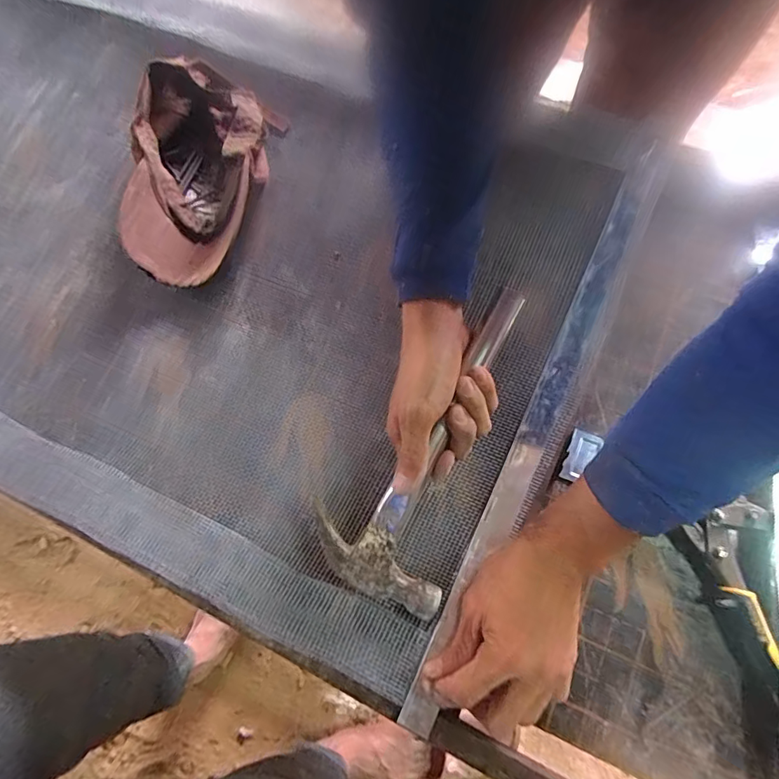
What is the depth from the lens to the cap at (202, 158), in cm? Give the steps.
Edges: (227, 78), (146, 272)
Real size across the line of sight ≈ 24.0 cm
Size in pixels = sqrt((227 - 146)^2 + (272 - 78)^2) = 210 px
Focal length ≈ 470 px
Depth = focal length * real size / size in pixels = 470 * 24.0 / 210 = 53.7 cm
